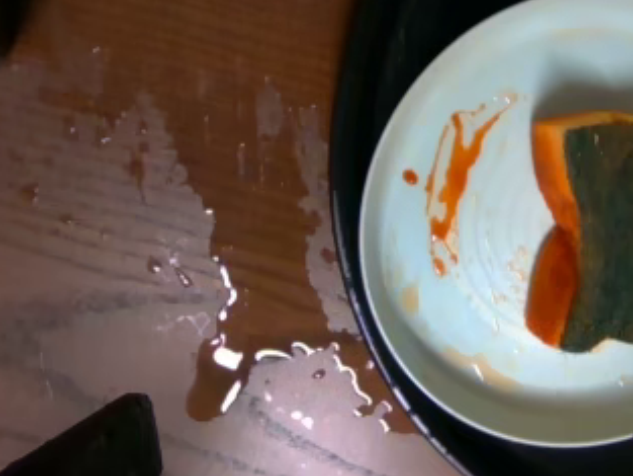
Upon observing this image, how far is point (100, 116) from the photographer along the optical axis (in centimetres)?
26.2

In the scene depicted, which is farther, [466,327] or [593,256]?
[466,327]

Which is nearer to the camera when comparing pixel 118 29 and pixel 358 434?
pixel 118 29

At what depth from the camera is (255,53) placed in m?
0.254

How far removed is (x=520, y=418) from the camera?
0.281m

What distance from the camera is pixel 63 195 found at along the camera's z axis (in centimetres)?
27.0

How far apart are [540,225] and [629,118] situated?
2.31 inches

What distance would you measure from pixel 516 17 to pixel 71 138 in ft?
0.581

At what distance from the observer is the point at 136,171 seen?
26.7 cm

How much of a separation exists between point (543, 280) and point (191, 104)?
0.160 m

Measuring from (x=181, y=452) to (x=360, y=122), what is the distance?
16.2 cm

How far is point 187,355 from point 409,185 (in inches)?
4.61

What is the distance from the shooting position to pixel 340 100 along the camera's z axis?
0.826 feet

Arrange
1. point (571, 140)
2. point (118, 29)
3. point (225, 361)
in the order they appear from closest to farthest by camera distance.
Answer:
point (571, 140), point (118, 29), point (225, 361)

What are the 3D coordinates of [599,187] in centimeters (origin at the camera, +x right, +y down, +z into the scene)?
(10.5, -1.9, 23.1)

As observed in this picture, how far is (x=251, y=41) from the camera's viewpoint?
0.253 m

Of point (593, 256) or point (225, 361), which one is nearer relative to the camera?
point (593, 256)

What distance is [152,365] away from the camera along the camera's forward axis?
0.945 ft

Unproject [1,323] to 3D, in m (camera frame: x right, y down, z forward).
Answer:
(-0.125, 0.034, 0.284)

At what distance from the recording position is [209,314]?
0.282 m

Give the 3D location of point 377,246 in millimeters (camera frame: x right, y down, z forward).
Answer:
(25, 3, 265)

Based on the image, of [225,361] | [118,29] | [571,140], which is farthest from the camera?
[225,361]

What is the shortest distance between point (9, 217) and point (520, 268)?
0.206 meters
